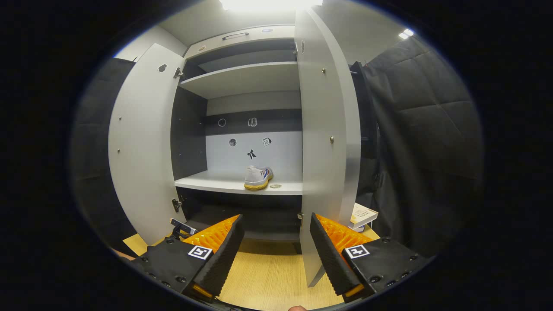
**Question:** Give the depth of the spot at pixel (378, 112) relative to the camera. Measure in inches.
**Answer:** 30 in

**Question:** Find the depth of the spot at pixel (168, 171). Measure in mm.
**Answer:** 390 mm

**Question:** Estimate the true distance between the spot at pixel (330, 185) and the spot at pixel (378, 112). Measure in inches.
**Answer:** 39 in

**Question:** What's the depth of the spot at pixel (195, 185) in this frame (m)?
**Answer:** 0.41 m

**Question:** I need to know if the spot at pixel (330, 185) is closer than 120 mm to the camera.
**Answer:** no

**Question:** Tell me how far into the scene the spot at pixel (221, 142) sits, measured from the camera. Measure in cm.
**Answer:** 67 cm

